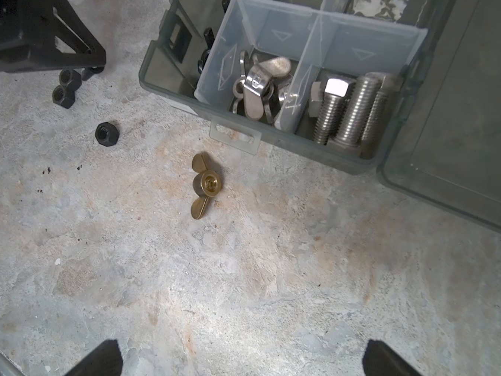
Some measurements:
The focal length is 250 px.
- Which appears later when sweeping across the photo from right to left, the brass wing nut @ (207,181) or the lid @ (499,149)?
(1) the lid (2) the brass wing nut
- 2
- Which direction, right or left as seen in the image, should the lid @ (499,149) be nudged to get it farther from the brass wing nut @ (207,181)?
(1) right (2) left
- 1
